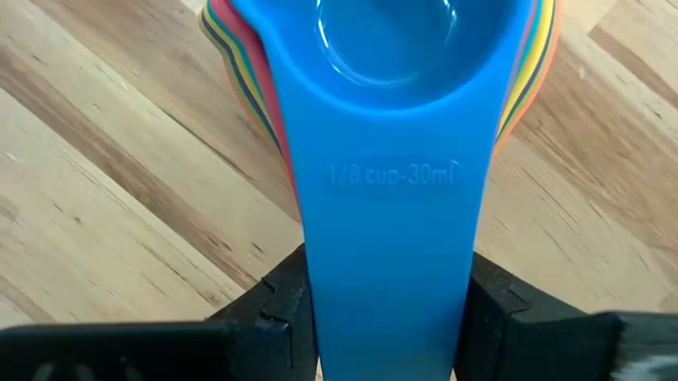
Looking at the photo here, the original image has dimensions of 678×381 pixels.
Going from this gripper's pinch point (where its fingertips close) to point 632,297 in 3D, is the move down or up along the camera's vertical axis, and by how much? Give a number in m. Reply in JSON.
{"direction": "down", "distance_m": 0.026}

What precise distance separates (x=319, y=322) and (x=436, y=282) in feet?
0.094

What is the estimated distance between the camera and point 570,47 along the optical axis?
130 mm

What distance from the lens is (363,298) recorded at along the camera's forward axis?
7.6 centimetres

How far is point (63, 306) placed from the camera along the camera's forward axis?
184 millimetres

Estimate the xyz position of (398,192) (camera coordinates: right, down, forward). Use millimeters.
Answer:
(11, 0, 69)

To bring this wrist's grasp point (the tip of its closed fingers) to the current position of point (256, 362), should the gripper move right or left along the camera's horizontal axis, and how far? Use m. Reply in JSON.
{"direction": "left", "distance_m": 0.022}

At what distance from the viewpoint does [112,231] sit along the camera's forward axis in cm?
17.2

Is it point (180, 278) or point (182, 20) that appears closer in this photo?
point (182, 20)

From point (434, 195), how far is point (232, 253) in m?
0.124

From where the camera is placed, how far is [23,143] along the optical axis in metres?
0.170

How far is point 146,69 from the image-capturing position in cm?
15.5

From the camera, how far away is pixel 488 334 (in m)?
0.065

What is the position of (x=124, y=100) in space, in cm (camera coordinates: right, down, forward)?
(-10.4, -4.3, 15.9)

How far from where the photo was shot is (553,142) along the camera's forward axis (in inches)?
5.40

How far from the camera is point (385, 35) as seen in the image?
68mm

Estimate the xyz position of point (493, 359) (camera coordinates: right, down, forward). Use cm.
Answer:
(2.8, 3.2, 6.4)

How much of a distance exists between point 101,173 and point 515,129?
0.192 metres

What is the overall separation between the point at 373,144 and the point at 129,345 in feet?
0.159

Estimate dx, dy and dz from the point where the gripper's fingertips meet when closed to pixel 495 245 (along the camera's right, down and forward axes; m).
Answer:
(0.054, 0.004, 0.038)

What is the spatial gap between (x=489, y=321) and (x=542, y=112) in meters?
0.104

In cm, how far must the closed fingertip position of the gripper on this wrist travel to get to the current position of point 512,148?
7.4

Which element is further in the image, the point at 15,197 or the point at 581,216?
the point at 15,197

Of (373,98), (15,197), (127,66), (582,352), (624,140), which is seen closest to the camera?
(582,352)

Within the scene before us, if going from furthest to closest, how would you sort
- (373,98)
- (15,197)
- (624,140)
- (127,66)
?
(15,197), (127,66), (624,140), (373,98)

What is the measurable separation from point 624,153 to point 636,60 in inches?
1.38

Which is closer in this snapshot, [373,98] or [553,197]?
[373,98]
